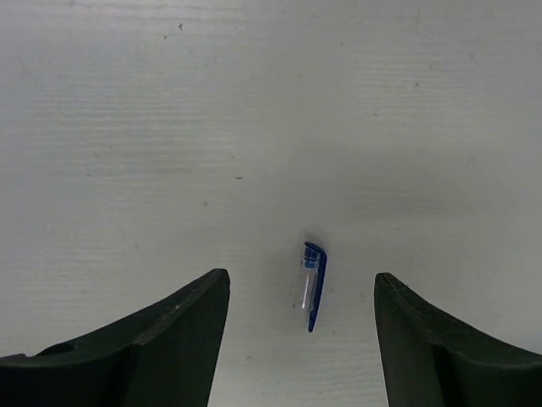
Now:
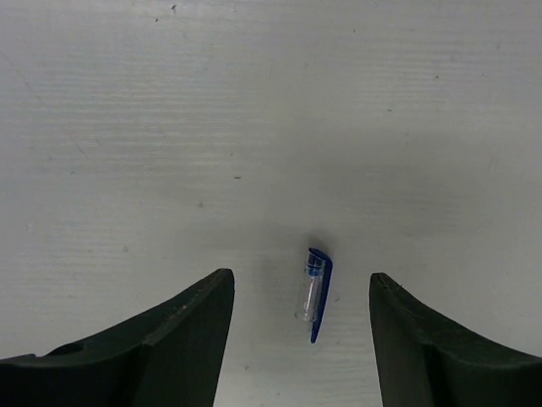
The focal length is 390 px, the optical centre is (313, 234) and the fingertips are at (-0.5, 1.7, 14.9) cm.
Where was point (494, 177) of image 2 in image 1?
[475, 177]
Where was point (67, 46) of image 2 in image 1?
[84, 61]
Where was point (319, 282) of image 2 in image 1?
[315, 274]
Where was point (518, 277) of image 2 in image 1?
[504, 272]
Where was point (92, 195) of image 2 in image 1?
[106, 195]
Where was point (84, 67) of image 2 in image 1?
[100, 79]
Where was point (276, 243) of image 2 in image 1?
[274, 238]
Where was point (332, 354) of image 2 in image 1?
[328, 343]
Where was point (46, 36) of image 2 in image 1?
[66, 53]
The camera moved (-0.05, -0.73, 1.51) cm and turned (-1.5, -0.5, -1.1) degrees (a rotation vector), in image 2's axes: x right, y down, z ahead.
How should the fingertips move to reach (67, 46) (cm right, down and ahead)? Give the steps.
Match in image 1: (84, 61)
Lens distortion: small
With the camera's turn undone = (84, 61) rotated by (1.5, 0.5, 1.1) degrees = (89, 45)
Shift in x = 89 − 67 = 22 px
Pixels from centre = 89 − 313 = -224 px
Depth = (focal length × move right − pixels from centre × move ahead) ÷ shift = (390 × (-0.05) − (-224) × 1.51) ÷ 22 = (-19.5 − (-338.24)) ÷ 22 = 318.74 ÷ 22 = 14.5 cm
Right of the camera ≈ -9.3 cm
Down from the camera ≈ -7.1 cm
Offset = (right, down, depth) − fingertips = (-9.3, -7.1, 14.5) − (-0.5, 1.7, 14.9) = (-8.8, -8.8, -0.4) cm
Between the fingers? no
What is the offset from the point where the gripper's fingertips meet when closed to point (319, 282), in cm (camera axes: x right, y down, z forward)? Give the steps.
Match in image 1: (315, 274)
Lens distortion: small
With the camera's turn undone = (315, 274) rotated by (1.5, 0.5, 1.1) degrees = (318, 264)
Shift in y = 264 − 282 = -18 px
Pixels from centre = 264 − 234 = 30 px
Depth = (focal length × move down − pixels from centre × move ahead) ÷ shift = (390 × (-0.73) − 30 × 1.51) ÷ (-18) = (-284.7 − 45.3) ÷ (-18) = -330 ÷ (-18) = 18.3 cm
Right of the camera = (x − centre x) × depth ÷ focal length = (319 − 313) × 18.3 ÷ 390 = 0.3 cm
Down from the camera = (y − centre y) × depth ÷ focal length = (282 − 234) × 18.3 ÷ 390 = 2.3 cm
Offset = (right, down, depth) − fingertips = (0.3, 2.3, 18.3) − (-0.5, 1.7, 14.9) = (0.8, 0.6, 3.4) cm
Between the fingers? no
